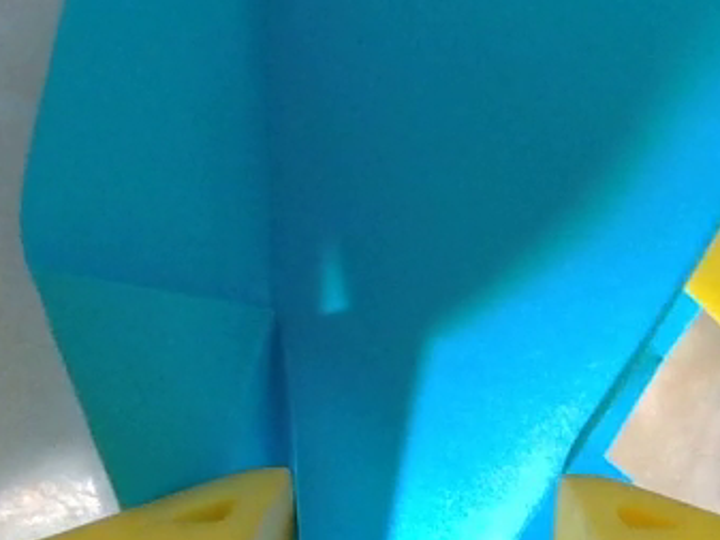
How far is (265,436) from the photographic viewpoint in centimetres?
9.8

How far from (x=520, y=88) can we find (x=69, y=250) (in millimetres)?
54

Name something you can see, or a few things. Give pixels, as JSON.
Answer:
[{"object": "paper", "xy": [498, 9]}]

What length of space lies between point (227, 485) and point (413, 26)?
5.2cm

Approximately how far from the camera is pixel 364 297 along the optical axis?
0.095 meters

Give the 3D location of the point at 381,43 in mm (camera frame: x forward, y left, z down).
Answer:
(90, -2, -25)

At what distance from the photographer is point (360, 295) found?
0.095m

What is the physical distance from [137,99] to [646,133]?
56mm

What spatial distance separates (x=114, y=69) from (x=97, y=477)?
5.2 centimetres

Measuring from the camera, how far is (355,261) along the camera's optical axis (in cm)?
9.5

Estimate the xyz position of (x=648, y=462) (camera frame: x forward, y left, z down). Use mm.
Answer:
(170, -59, 39)

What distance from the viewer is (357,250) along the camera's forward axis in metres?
0.095

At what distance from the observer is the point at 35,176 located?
0.096m

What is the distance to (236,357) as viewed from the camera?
0.319 ft

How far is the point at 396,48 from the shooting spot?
9.0cm
